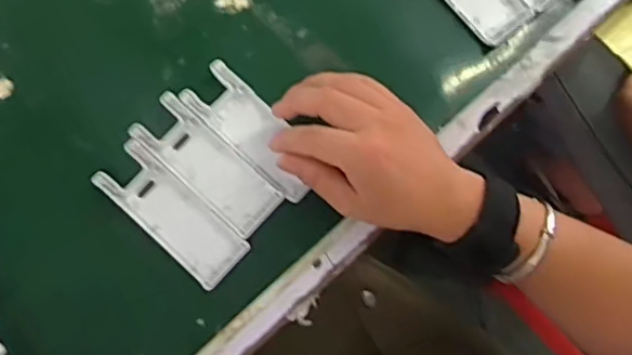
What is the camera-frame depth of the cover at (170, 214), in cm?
40.2
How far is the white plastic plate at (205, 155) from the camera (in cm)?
40.8
